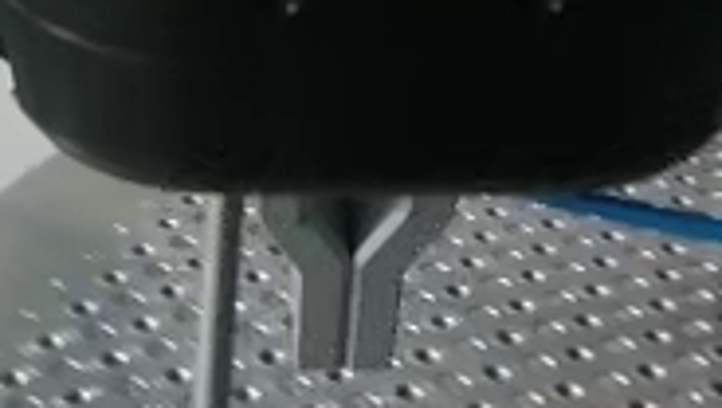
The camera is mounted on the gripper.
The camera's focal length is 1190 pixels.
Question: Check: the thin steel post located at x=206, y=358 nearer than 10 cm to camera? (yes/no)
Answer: No.

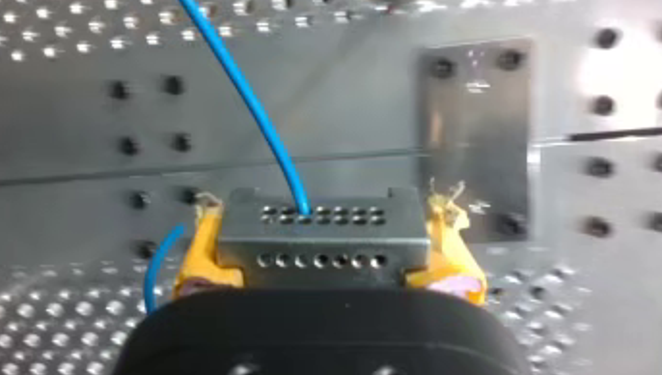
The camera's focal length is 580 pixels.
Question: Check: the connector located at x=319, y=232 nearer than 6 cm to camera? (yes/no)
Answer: No.

